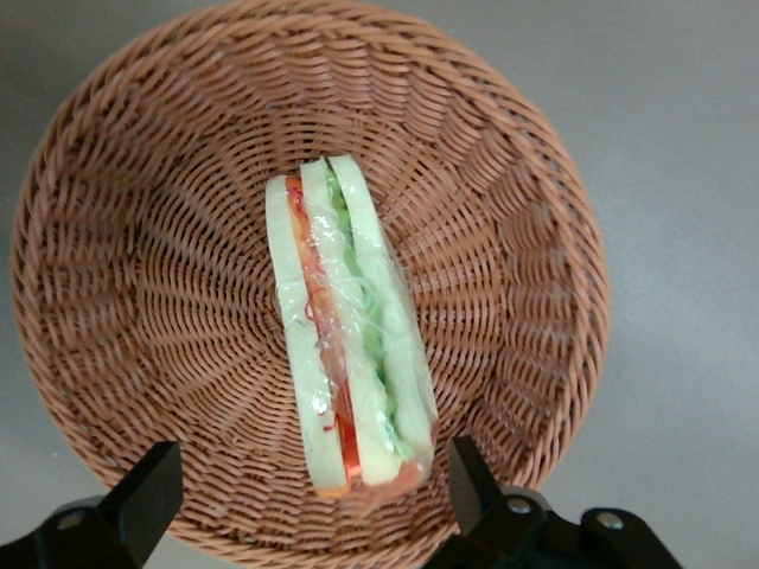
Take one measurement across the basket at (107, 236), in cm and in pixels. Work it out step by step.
Real size ≈ 29.0 cm
Edge pixels: (12, 284), (607, 284)
Size in pixels = 607 - 12 = 595 px
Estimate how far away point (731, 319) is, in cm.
26.8
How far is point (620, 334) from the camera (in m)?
0.274
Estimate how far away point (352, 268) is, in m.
0.186
